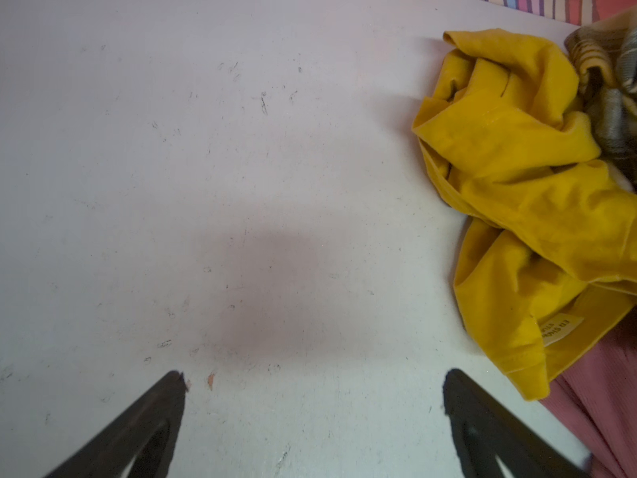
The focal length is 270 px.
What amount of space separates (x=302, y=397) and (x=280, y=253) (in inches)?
3.44

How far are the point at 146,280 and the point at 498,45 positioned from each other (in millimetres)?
308

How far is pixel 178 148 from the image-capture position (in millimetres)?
200

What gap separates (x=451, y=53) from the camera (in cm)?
25.1

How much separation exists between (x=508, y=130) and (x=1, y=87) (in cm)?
35.2

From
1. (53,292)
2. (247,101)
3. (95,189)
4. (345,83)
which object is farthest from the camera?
(345,83)

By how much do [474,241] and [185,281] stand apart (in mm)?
208

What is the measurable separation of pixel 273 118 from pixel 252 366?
0.178m

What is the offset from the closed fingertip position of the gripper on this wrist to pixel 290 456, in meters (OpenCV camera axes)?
(-0.013, 0.069, 0.062)

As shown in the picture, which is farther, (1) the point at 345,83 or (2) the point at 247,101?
(1) the point at 345,83

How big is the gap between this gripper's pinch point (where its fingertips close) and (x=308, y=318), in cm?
8.6

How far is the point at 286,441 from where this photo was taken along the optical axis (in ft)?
0.520

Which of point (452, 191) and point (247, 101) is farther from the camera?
point (247, 101)

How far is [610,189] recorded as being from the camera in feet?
0.566

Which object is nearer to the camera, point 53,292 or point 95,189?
point 53,292

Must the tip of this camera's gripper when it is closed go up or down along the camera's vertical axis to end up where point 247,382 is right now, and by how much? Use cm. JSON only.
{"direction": "down", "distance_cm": 3.3}

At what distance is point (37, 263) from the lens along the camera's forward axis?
161 millimetres

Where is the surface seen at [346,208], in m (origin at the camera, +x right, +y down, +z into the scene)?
(0.022, -0.023, 0.210)

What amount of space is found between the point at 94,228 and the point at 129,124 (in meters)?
0.079

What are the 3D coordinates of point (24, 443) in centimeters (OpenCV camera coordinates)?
(-15.4, 10.0, 13.7)

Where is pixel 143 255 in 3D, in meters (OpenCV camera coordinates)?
(-0.116, 0.010, 0.174)

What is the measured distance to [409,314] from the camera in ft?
0.636

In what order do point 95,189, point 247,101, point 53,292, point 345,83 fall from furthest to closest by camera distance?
point 345,83 > point 247,101 > point 95,189 > point 53,292

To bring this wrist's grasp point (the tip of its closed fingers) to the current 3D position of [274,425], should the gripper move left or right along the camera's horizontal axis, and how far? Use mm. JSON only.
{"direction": "left", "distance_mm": 23}

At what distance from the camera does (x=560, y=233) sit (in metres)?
0.174

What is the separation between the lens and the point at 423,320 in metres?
0.194

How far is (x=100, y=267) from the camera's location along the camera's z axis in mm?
167
